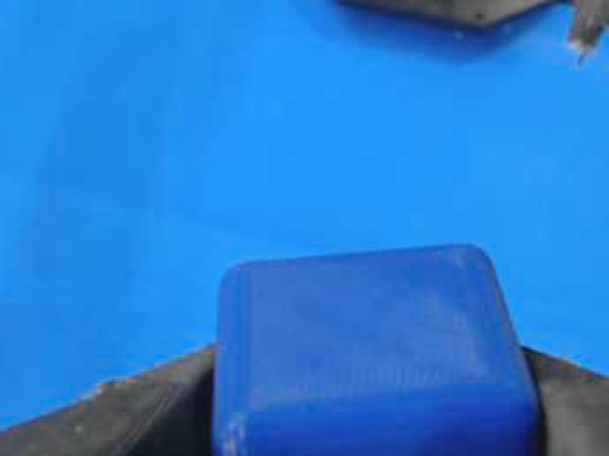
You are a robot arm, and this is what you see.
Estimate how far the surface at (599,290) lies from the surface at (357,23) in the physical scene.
8.3 in
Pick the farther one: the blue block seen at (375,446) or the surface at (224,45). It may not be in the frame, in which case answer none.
The surface at (224,45)
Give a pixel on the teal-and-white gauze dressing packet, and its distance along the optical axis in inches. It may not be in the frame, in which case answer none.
none
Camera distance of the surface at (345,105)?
24.7 in
